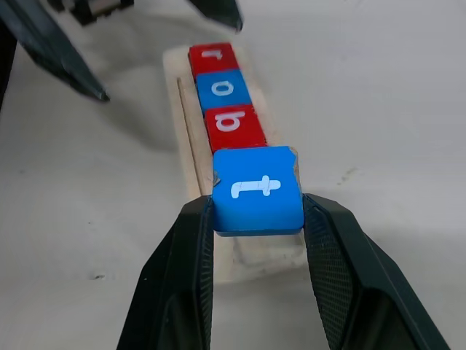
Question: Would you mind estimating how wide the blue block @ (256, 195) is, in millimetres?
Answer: 30 mm.

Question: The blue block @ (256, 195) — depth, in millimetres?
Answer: 97 mm.

